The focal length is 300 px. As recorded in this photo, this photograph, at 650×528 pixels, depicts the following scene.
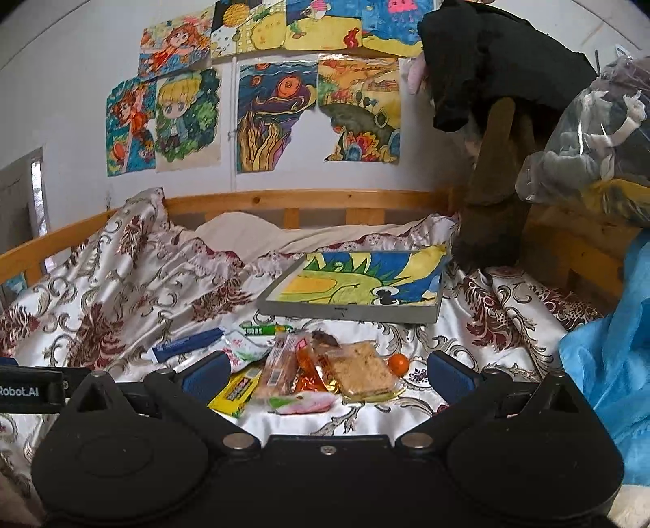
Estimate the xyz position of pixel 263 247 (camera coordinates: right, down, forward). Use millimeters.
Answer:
(-183, -92, 829)

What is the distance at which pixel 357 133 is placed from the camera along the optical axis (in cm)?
87.1

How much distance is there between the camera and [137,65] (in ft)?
2.435

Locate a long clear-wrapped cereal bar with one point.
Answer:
(280, 366)

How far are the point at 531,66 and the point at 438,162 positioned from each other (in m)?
0.517

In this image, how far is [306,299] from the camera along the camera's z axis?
634 mm

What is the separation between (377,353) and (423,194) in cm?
62.2

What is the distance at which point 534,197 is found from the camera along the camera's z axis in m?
0.378

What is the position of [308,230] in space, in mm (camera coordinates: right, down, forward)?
(-59, -144, 871)

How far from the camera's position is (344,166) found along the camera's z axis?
0.910 metres

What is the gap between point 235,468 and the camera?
0.047 metres

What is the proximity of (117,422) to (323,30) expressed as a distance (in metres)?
1.070

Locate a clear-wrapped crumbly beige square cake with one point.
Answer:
(362,370)

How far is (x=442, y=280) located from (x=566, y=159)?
13.26 inches

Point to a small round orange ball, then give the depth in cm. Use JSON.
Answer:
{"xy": [398, 362], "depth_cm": 41.2}

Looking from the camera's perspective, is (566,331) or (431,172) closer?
(566,331)

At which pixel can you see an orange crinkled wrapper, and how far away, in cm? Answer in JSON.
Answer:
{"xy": [311, 372], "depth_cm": 39.0}

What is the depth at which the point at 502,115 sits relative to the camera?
43.8cm

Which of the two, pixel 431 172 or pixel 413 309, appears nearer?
pixel 413 309

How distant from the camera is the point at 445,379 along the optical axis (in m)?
0.108

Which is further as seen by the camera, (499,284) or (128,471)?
(499,284)
